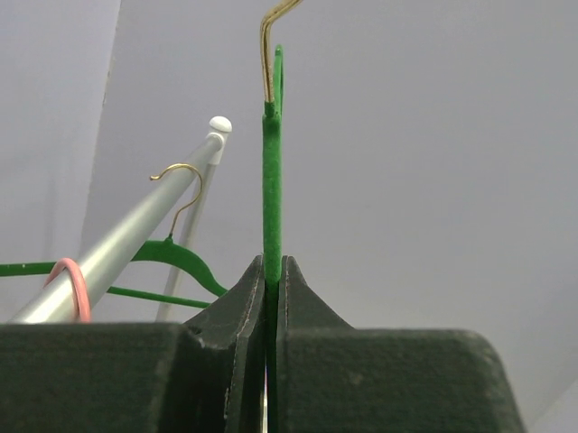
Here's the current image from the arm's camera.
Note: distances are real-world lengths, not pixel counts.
Point (186,267) and point (527,46) are 26 inches apart.
By my estimate, point (464,228) is 28 inches from the camera.
Of point (289,106) and point (186,267), the one in front from the camera's view is point (186,267).
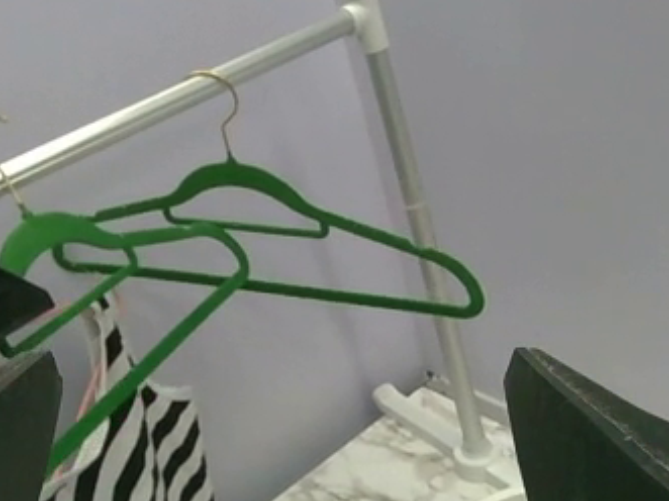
Point (627,217) and point (431,93) are 10 inches apart.
By my estimate, point (300,370) is 40 inches from the camera.
Of point (609,207) and point (431,93), the one in front from the camera's view is point (609,207).
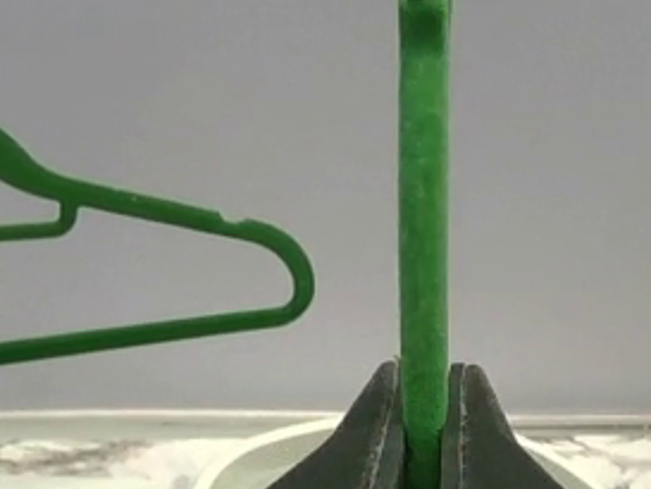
Point (215,280) and point (451,287) are 9 inches apart.
By my estimate, point (215,280) is 34 inches from the camera.
Of point (430,265) and point (125,256), the one in front from the camera's view is point (430,265).
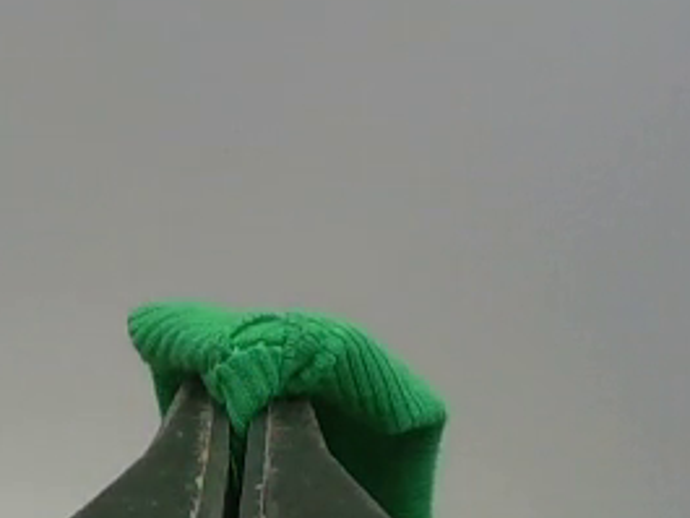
Point (558,394) and point (87,222) are 15 inches apart.
By my estimate, point (165,350) is 5 inches from the camera.
Of point (87,222) and point (269,446), the one in front from the camera's view is point (269,446).
